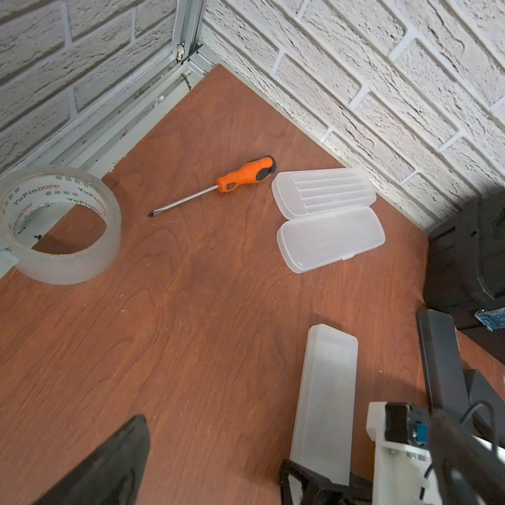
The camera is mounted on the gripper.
Q1. how far should the hand go to the side and up or down to be in front of the orange-and-black-handled screwdriver
I need it in cm.
A1. The move is 4.7 cm to the left and 1.2 cm up.

Q2. Along the gripper's pointing direction, how far is the fingertip plane from the orange-and-black-handled screwdriver? I need it in cm.
A2. 36.9 cm from the fingertips.

